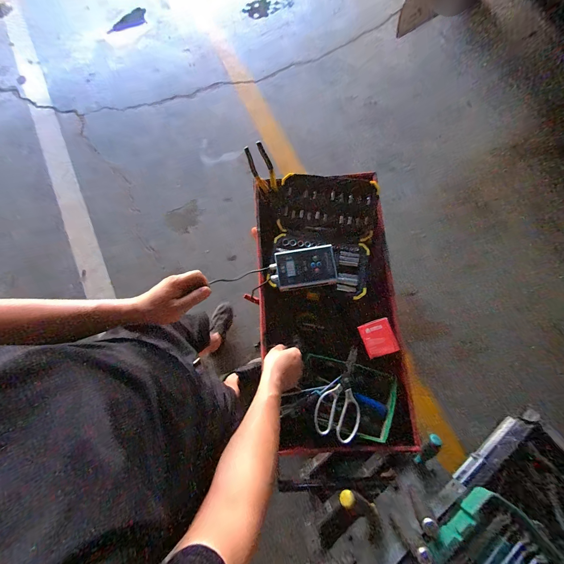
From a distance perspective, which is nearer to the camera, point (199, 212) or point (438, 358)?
point (438, 358)

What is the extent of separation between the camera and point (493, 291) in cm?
115.2

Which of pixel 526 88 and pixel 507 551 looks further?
pixel 526 88

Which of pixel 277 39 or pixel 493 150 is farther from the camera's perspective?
pixel 277 39

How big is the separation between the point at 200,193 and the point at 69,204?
0.877m

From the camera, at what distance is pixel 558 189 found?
109.0 centimetres

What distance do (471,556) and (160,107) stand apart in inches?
93.36

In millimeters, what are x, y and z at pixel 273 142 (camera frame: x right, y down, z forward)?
(-61, -965, 1798)

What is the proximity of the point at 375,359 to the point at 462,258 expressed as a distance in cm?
101.1

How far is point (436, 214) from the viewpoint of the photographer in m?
1.421

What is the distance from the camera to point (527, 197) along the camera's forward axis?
1.152 m

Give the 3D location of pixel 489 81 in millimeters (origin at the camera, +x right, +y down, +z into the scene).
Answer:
(1099, -1064, 1381)

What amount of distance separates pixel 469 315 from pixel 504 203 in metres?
0.549

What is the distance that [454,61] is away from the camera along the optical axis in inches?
57.87

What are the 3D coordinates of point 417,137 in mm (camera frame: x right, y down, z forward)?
(815, -871, 1567)

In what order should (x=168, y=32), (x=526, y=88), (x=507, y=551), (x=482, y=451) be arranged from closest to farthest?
(x=507, y=551), (x=482, y=451), (x=526, y=88), (x=168, y=32)

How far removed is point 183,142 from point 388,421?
1883 millimetres

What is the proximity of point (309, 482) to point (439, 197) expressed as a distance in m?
1.490

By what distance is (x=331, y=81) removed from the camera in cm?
171.6

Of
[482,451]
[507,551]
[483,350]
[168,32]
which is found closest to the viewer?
[507,551]

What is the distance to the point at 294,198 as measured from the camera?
71.7 cm

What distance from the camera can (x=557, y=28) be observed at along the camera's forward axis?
1166 mm

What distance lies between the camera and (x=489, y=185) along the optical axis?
1.291 m
